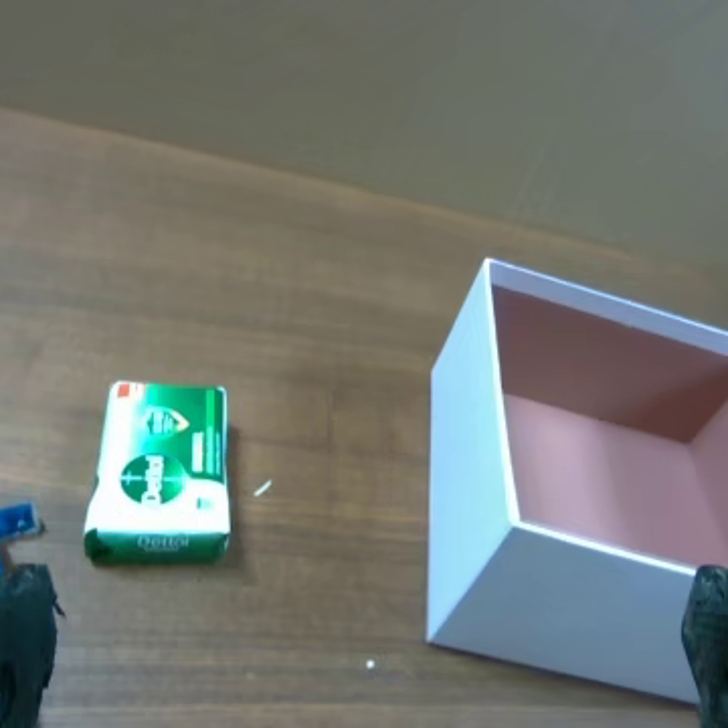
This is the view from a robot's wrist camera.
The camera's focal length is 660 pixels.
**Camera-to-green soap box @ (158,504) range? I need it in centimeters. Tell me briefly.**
Somewhere near 27.2 centimeters.

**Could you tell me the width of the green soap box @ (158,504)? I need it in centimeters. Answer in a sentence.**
I'd put it at 5.3 centimeters.

